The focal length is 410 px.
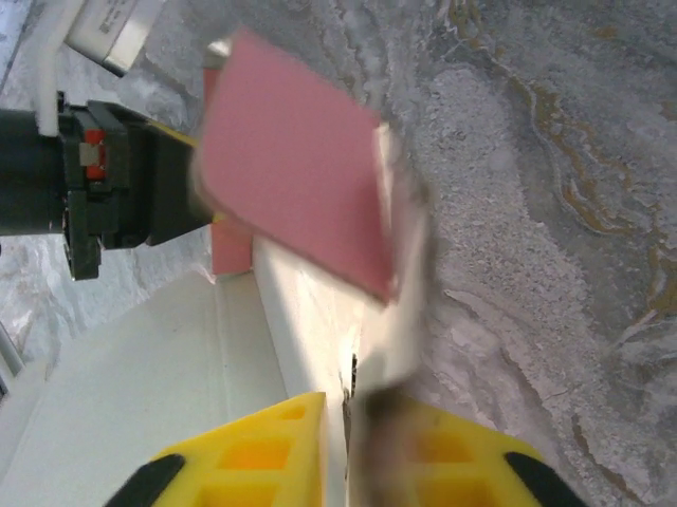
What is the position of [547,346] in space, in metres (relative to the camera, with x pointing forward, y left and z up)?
(0.193, -0.097, -0.044)

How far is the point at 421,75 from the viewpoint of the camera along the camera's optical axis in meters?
0.24

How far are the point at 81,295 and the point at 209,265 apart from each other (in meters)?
0.17

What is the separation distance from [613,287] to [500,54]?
0.13m

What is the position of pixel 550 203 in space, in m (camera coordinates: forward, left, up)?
(0.200, -0.103, 0.025)

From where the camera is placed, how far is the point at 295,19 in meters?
0.30

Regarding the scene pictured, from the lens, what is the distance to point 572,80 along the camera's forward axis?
0.662 ft

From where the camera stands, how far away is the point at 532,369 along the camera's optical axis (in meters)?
0.20

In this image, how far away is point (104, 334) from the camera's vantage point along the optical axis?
0.36 m

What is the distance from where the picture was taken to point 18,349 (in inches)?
17.25

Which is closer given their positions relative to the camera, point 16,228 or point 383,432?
point 383,432

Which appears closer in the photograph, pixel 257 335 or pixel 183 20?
pixel 257 335

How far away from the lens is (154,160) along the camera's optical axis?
19.1 cm

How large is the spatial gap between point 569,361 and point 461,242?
0.248 ft

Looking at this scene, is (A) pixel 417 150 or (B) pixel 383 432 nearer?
(B) pixel 383 432

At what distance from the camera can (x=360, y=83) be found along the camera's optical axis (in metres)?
0.26

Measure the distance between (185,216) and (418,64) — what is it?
160mm
